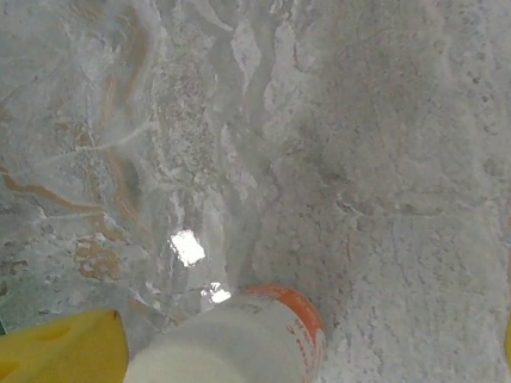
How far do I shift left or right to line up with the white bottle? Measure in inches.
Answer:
Left 0.8 inches
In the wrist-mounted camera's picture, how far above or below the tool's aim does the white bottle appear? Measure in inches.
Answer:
Down 0.8 inches
